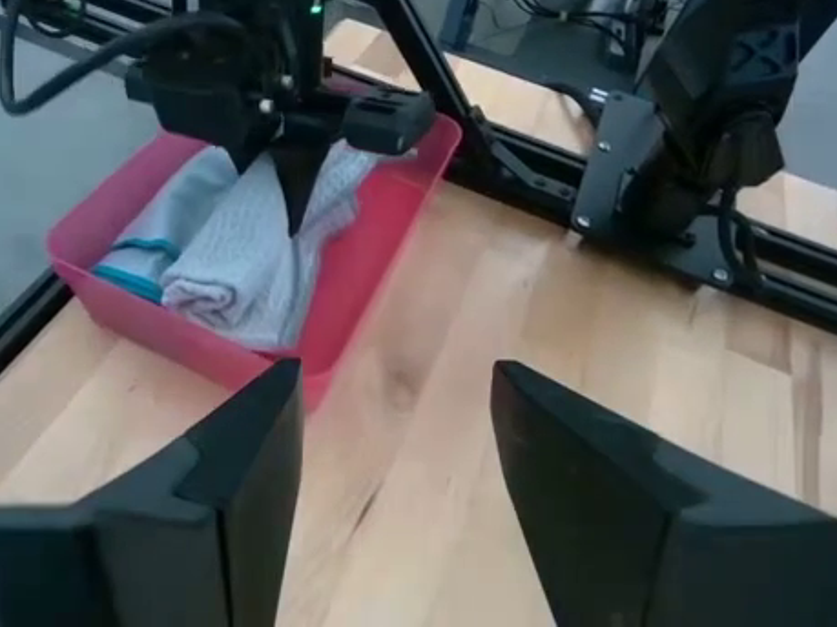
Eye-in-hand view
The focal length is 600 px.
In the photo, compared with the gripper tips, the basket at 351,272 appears higher.
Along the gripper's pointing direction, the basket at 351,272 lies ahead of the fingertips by 0.312m.
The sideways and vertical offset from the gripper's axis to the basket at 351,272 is 0.002m to the right and 0.075m down.
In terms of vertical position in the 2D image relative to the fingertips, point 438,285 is further up.
